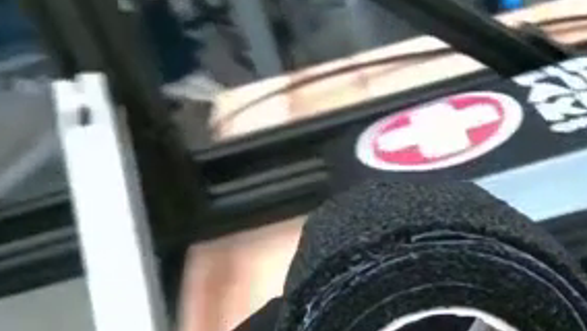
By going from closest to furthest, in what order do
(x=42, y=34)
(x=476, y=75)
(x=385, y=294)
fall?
1. (x=385, y=294)
2. (x=42, y=34)
3. (x=476, y=75)

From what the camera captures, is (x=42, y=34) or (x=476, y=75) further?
(x=476, y=75)

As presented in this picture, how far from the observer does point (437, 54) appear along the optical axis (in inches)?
18.62

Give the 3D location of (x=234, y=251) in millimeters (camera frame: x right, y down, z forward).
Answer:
(-29, 45, 351)

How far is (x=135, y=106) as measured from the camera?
32.6 centimetres

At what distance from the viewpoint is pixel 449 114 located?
0.278 m

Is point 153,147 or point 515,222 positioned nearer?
point 515,222

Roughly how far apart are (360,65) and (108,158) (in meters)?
0.232

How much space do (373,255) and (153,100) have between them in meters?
0.263

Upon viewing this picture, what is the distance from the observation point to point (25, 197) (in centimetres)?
43.6

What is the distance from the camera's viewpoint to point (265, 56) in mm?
1441

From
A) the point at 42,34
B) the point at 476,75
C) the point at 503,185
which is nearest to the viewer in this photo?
the point at 503,185

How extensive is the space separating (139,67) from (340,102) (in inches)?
6.60

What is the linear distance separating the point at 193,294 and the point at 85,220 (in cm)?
6.5

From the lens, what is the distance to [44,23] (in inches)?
12.02

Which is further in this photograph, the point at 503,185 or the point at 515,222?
the point at 503,185

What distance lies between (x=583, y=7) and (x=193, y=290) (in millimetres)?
339

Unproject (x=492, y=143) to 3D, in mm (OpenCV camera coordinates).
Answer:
(76, -8, 248)

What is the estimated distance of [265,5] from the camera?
141.8 centimetres

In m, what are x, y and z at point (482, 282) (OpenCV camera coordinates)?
(0.023, 0.014, 0.077)

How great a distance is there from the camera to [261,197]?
0.357 metres

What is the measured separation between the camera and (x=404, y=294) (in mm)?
78

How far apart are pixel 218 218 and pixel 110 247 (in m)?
0.077
